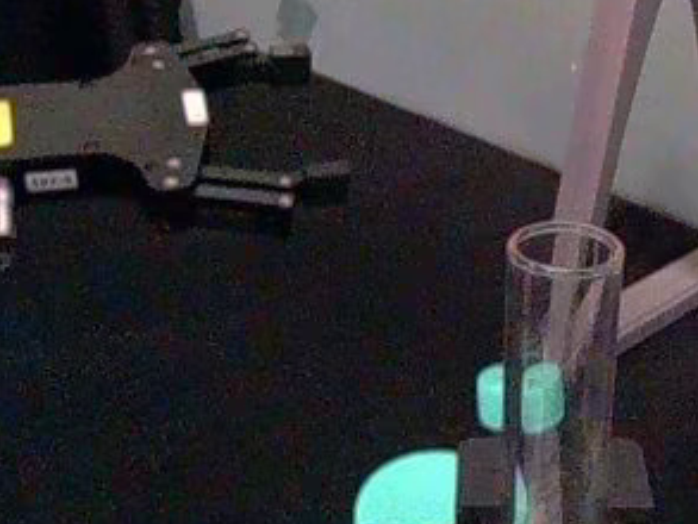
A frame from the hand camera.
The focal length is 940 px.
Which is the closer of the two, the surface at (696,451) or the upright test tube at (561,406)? The upright test tube at (561,406) is closer to the camera.
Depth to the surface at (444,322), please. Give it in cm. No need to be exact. 48 cm or so.
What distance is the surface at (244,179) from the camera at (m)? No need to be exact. That's 0.37 m.
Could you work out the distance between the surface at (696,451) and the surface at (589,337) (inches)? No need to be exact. Looks like 11 in.
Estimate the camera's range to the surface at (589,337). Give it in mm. The depth is 130 mm.
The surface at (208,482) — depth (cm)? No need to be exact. 40 cm.
